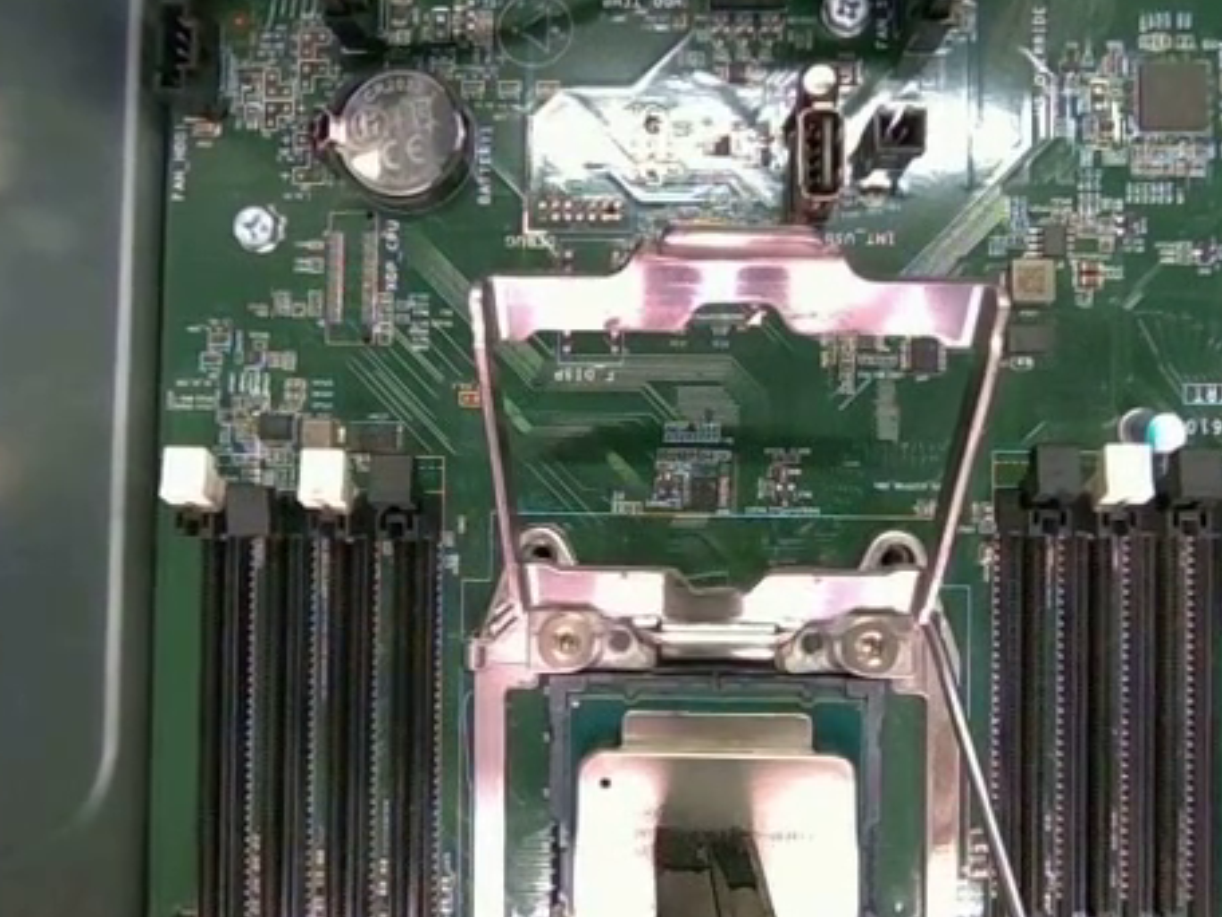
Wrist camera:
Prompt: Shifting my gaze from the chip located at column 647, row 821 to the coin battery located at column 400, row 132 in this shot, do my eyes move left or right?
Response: Left

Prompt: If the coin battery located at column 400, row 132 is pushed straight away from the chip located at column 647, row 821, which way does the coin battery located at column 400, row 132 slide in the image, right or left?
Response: Left

